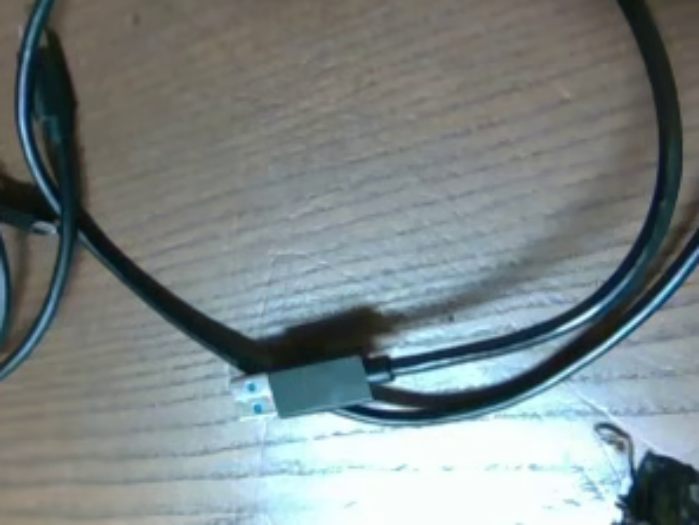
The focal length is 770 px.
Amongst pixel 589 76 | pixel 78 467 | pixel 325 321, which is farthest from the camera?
pixel 78 467

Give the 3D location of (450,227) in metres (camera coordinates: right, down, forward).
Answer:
(0.025, -0.009, 0.205)

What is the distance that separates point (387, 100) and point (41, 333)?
0.409 feet

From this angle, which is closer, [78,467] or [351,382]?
[351,382]

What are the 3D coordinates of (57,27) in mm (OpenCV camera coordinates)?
(-83, -67, 206)

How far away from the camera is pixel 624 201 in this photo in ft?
0.651

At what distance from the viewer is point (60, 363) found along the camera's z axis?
9.16 inches

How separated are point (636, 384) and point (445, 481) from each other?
0.057 metres

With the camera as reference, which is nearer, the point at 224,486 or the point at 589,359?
the point at 589,359

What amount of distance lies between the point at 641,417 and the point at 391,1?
0.408ft

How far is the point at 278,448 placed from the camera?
22.9 cm

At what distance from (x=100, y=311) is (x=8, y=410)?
0.171ft

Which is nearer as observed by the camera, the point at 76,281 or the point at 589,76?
the point at 589,76

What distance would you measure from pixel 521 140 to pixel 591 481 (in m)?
0.094

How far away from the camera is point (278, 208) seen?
210 millimetres

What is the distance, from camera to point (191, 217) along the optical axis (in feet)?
0.704

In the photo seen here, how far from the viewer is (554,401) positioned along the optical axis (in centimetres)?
21.3

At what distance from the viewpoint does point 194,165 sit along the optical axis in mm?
211

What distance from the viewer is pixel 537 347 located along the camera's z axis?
0.210 meters

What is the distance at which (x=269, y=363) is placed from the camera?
222 mm

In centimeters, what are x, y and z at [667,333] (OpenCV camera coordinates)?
(7.8, 1.8, 20.5)

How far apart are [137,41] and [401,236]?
90 mm

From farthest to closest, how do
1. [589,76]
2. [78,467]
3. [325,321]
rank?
[78,467]
[325,321]
[589,76]
